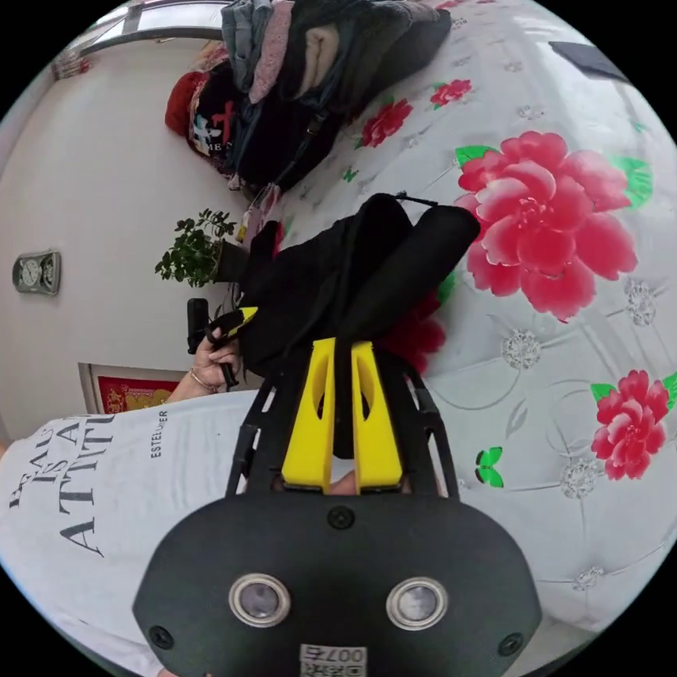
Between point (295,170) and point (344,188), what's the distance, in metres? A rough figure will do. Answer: 0.39 m
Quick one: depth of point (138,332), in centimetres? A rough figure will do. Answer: 122 cm
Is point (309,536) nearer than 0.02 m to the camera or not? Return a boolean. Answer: False
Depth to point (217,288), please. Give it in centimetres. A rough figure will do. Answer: 148 cm
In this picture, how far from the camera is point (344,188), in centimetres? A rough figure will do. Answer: 46 cm
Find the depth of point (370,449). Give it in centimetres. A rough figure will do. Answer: 6 cm
